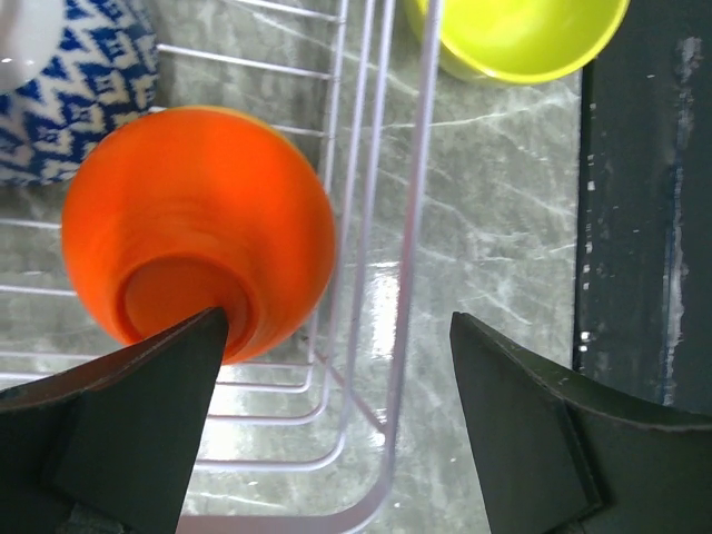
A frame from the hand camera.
(1) If the patterned bowl at (78, 58) were pushed to the right in the image, would it end up nearer the photo's centre?
Solution: yes
(2) If the patterned bowl at (78, 58) swapped spots with whatever lies at the centre of the frame, would the patterned bowl at (78, 58) head right or left?
Solution: right
